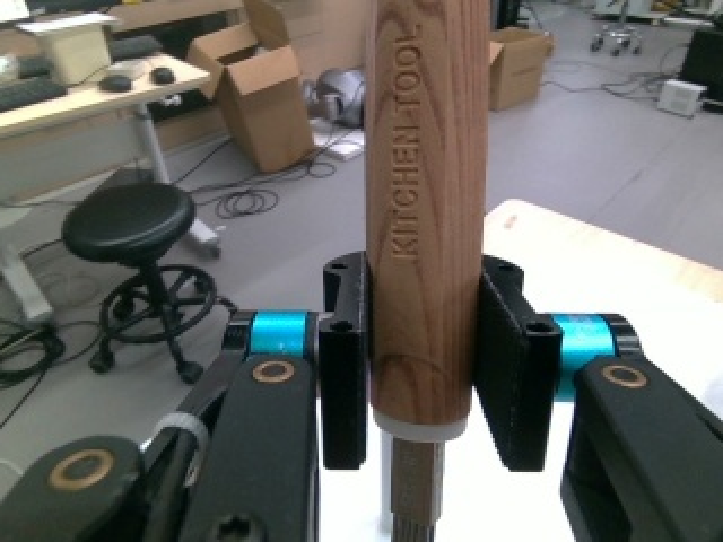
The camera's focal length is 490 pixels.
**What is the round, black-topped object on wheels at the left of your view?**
It is a rolling stool.

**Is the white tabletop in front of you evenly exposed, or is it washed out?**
It is washed out, with the white surface looking overexposed.

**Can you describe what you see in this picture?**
My black gripper is holding a kitchen tool by its wooden handle above a white surface, with a desk, a black stool, cardboard boxes and loose cables on a grey floor in the background.

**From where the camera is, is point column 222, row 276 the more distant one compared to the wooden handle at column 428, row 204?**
Yep.

